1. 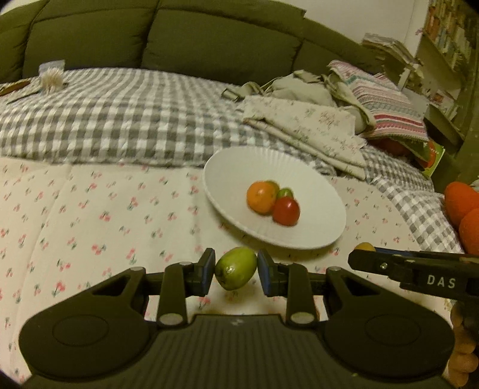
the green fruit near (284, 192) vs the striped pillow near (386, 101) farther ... the striped pillow
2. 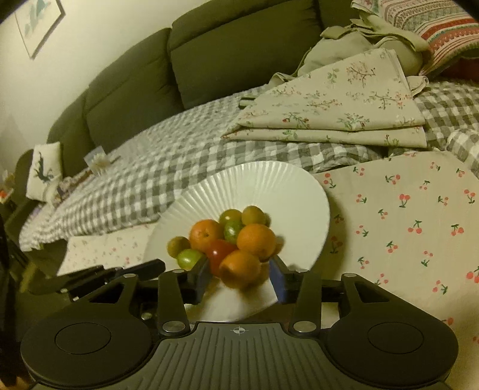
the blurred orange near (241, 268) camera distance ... 17.3 centimetres
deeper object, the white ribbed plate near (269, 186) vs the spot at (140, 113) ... the spot at (140, 113)
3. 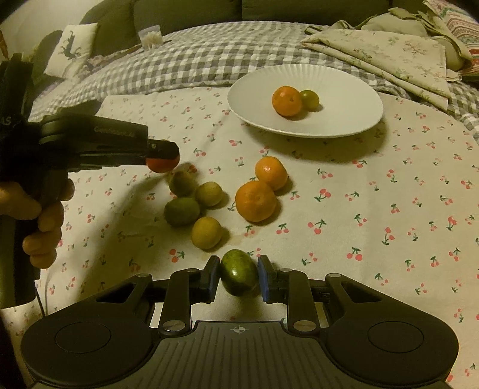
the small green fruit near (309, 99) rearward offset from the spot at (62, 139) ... 18.0 centimetres
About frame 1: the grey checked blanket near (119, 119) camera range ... 31.0 centimetres
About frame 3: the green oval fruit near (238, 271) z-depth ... 12.6 centimetres
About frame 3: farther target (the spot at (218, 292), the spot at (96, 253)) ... the spot at (96, 253)
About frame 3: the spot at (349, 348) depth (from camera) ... 4.4 centimetres
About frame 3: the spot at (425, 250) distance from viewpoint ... 15.3 centimetres
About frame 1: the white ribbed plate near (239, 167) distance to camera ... 34.6 centimetres
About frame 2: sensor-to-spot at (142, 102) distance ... 78.3 centimetres
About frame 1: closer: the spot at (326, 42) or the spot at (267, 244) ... the spot at (267, 244)
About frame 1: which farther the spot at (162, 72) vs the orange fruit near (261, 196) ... the spot at (162, 72)
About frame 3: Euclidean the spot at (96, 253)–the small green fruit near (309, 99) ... 33.6 centimetres
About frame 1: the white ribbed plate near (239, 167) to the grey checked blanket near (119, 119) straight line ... 21.4 centimetres
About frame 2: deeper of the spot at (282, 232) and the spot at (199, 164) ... the spot at (199, 164)
